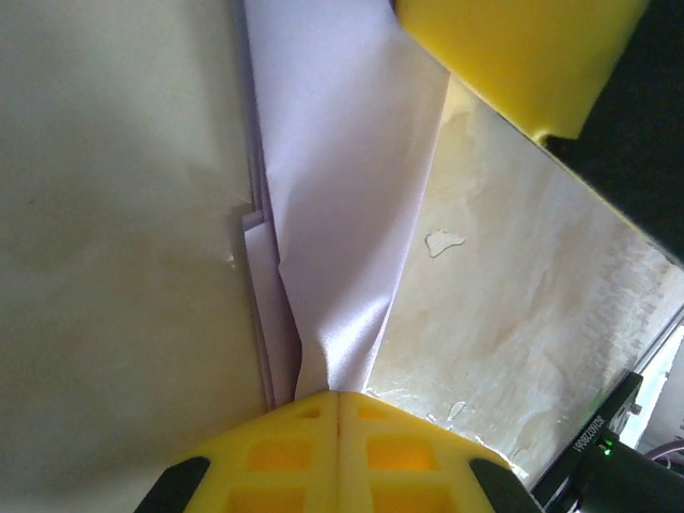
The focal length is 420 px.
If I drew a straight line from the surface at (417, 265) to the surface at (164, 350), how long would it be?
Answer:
That's roughly 6.1 centimeters.
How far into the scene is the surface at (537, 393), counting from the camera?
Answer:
Depth: 20.3 centimeters.
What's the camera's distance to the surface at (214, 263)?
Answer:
6.6 centimeters or so.
